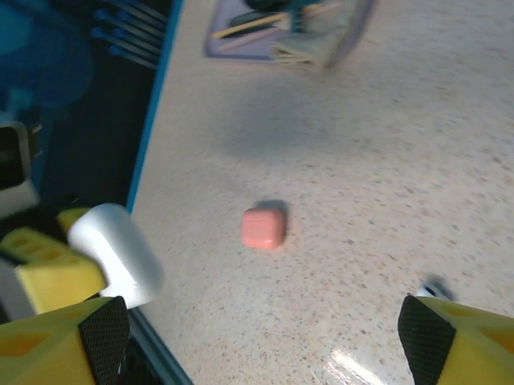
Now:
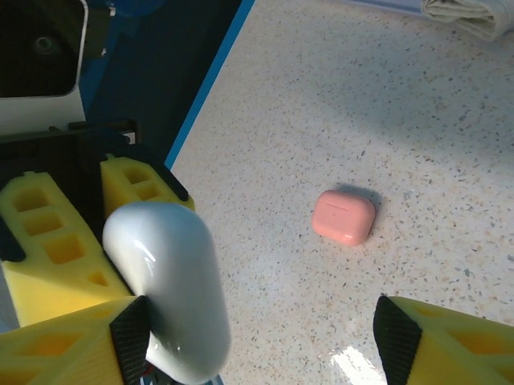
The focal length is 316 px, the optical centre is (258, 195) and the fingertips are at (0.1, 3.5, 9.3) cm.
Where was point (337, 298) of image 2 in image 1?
[275, 294]
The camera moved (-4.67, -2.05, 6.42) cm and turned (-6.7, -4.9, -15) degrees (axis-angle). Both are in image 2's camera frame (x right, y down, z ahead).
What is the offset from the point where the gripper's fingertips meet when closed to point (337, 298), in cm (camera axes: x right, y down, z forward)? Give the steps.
In image 1: (275, 294)
Lens distortion: small
With the camera's turn undone = (275, 294) rotated by (6.7, 4.9, 15) degrees = (280, 260)
Parallax in x = 280 − 337 = -57 px
Pixels from centre = 280 − 258 = 22 px
Depth = (focal length × move right − pixels from centre × move ahead) / parallax = (316 × (-4.67) − 22 × 6.42) / (-57) = (-1475.72 − 141.24) / (-57) = -1616.96 / (-57) = 28.4 cm
Right of the camera = (x − centre x) × depth / focal length = (337 − 258) × 28.4 / 316 = 7.1 cm
Down from the camera = (y − centre y) × depth / focal length = (298 − 195) × 28.4 / 316 = 9.3 cm
From the fingertips = (right, down, depth) − fingertips = (7.1, 9.3, 28.4) − (0.1, 3.5, 9.3) = (7.0, 5.8, 19.1) cm
Between the fingers? no
